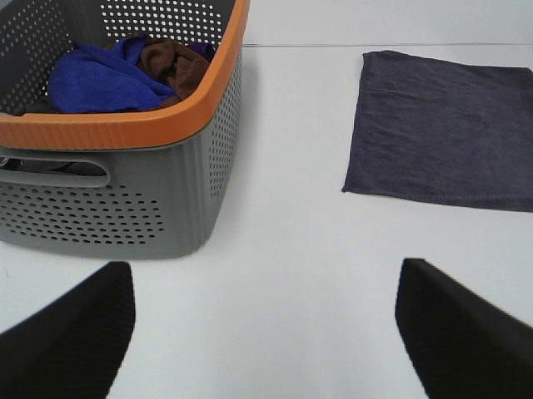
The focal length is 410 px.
> Looking at the gripper, is the grey perforated basket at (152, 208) off to its left or its right?
left
> How much more must the gripper move forward for its fingers to be level with the grey perforated basket?
21.4cm
